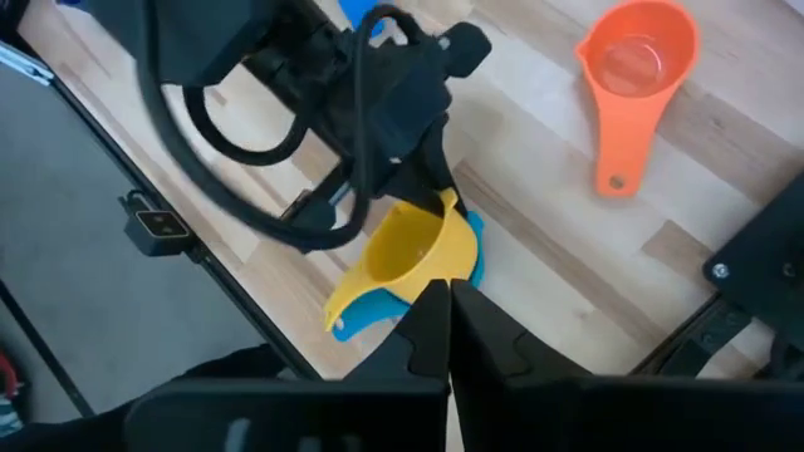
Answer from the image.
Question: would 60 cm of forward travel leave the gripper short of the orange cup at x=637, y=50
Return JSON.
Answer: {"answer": false}

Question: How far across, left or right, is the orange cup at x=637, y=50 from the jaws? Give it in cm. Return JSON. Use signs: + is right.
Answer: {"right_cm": 16.6}

